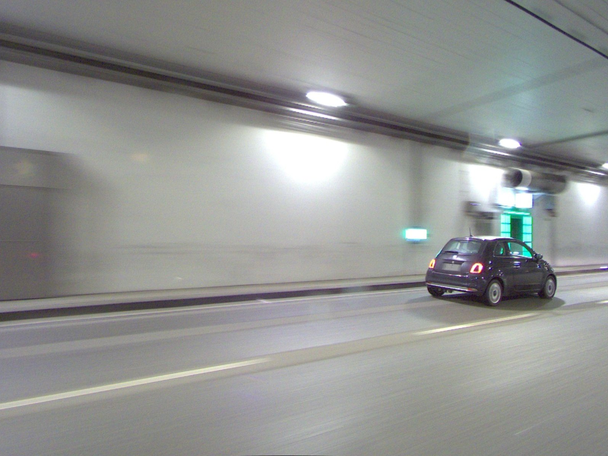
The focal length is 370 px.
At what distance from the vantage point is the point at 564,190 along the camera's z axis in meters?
18.5

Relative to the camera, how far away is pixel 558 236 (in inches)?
718

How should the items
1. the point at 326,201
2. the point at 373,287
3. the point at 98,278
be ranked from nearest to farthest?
1. the point at 98,278
2. the point at 373,287
3. the point at 326,201

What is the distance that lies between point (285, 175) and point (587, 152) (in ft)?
49.8

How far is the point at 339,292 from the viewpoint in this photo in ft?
30.1

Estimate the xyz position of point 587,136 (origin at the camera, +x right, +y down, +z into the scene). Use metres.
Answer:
(10.69, -3.32, 14.60)

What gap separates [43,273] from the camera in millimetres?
6924

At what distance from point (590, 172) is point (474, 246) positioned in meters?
15.6

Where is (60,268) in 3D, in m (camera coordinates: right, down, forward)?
(-4.84, 0.77, 7.25)

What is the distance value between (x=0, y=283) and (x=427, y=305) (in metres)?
8.14

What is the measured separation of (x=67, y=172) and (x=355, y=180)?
7.51m

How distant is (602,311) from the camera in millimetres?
7582

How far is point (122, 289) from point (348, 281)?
549 centimetres

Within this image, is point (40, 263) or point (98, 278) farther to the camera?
point (98, 278)

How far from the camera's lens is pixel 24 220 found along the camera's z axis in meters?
6.81

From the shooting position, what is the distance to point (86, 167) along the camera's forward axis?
7.53 metres

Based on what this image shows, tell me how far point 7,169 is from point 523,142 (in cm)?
1701

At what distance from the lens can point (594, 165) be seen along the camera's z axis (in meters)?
20.3

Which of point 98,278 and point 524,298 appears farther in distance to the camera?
point 524,298

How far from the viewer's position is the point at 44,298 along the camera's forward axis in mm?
6643

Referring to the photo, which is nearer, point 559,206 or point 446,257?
point 446,257

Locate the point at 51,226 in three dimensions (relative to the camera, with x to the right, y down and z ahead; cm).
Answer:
(-488, -3, 704)

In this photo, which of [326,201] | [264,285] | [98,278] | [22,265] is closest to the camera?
[22,265]
